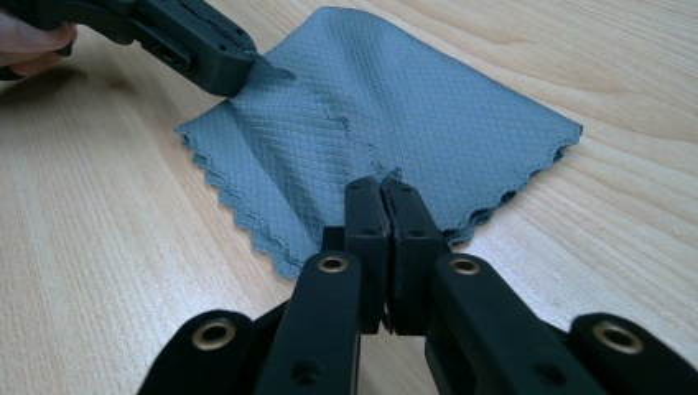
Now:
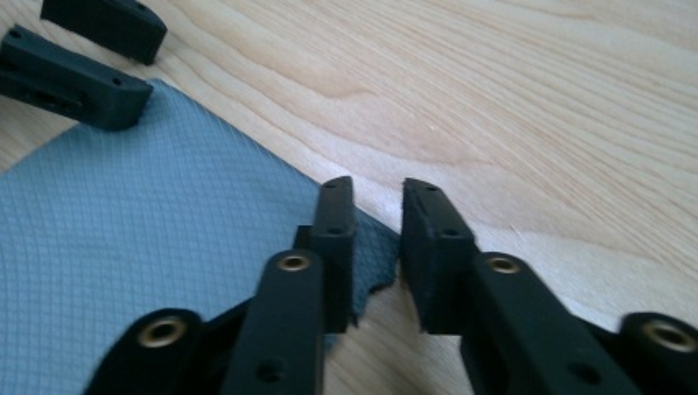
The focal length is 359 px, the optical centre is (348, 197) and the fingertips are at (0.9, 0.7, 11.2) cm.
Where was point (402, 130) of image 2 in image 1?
[561, 68]
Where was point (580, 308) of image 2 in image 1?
out of view
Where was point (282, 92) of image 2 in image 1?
[456, 38]
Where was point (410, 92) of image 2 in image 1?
[566, 43]
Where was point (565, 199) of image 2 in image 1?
out of view
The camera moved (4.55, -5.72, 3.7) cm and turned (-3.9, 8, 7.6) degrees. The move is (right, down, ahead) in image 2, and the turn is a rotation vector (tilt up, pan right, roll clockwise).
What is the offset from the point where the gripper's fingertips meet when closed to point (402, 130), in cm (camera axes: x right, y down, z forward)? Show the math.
Same point in image 1: (561, 68)
Lens distortion: small
Corrected for the turn = (561, 68) rotated by (3.9, -8, -7.6) degrees = (484, 26)
Shift in y = 26 − 130 = -104 px
Pixels from centre = 26 − 197 = -171 px
Depth = (focal length × move down − pixels from centre × move ahead) ÷ shift = (359 × (-5.72) − (-171) × 3.7) ÷ (-104) = (-2053.48 − (-632.7)) ÷ (-104) = -1420.78 ÷ (-104) = 13.7 cm
Right of the camera = (x − centre x) × depth ÷ focal length = (402 − 348) × 13.7 ÷ 359 = 2.1 cm
Down from the camera = (y − centre y) × depth ÷ focal length = (130 − 197) × 13.7 ÷ 359 = -2.6 cm
From the fingertips = (right, down, depth) − fingertips = (2.1, -2.6, 13.7) − (0.9, 0.7, 11.2) = (1.2, -3.3, 2.5) cm
Between the fingers? no
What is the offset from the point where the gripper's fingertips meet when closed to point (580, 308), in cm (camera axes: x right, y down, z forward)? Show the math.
Same point in image 1: out of view, so can't triangulate
Depth ≈ 10.0 cm
Right of the camera = (x − centre x) × depth ÷ focal length = (580 − 348) × 10.0 ÷ 359 = 6.5 cm
Down from the camera = (y − centre y) × depth ÷ focal length = (308 − 197) × 10.0 ÷ 359 = 3.1 cm
From the fingertips = (right, down, depth) − fingertips = (6.5, 3.1, 10.0) − (0.9, 0.7, 11.2) = (5.6, 2.4, -1.2) cm
Between the fingers? no
